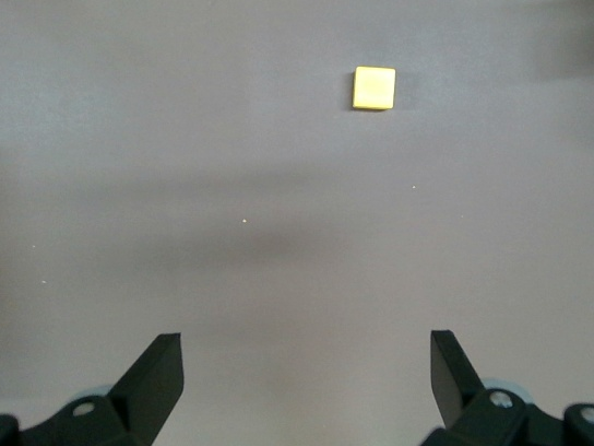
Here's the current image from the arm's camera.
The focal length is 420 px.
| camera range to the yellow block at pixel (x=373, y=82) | 53 cm |
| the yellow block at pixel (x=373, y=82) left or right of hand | right |
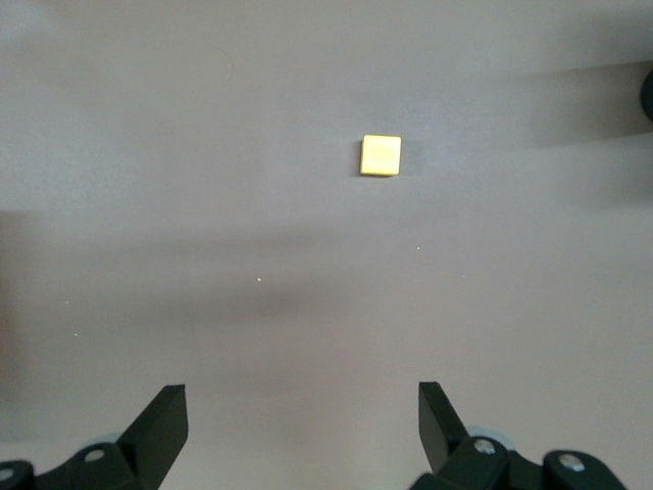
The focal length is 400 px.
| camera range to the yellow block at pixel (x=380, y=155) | 53 cm |
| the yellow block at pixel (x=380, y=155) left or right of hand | right |
